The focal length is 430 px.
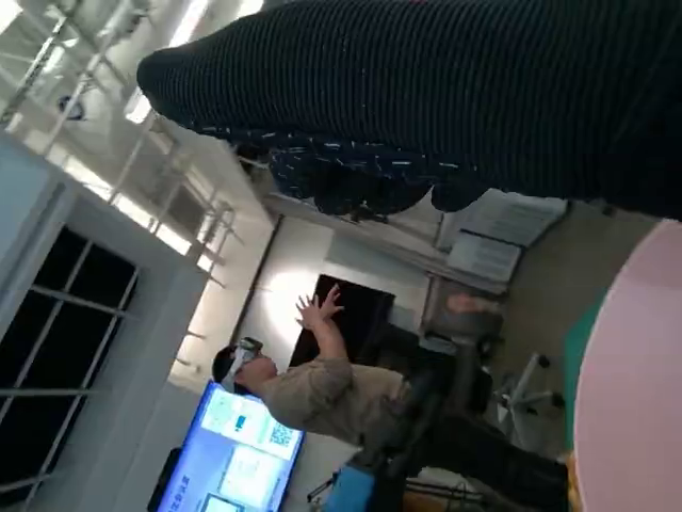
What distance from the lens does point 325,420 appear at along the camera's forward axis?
1.276m

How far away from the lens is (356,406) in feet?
4.110

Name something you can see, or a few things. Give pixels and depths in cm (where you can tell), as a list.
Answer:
- glove (449,97)
- person (319,389): 124.0 cm

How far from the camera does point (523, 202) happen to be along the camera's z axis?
95.86 inches
